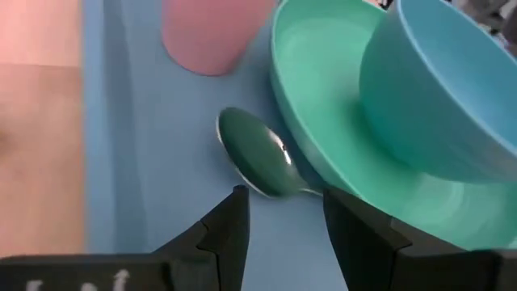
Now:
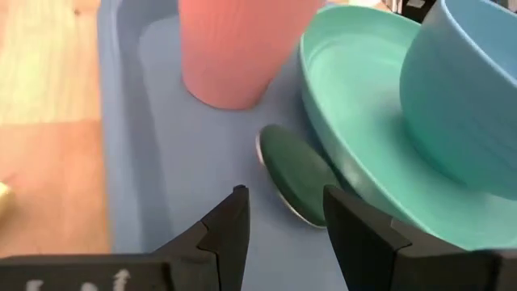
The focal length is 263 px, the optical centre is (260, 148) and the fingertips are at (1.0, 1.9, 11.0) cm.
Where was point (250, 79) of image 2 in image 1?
[225, 51]
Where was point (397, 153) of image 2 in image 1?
[352, 136]
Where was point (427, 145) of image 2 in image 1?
[378, 132]
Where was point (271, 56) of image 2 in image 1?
[244, 32]
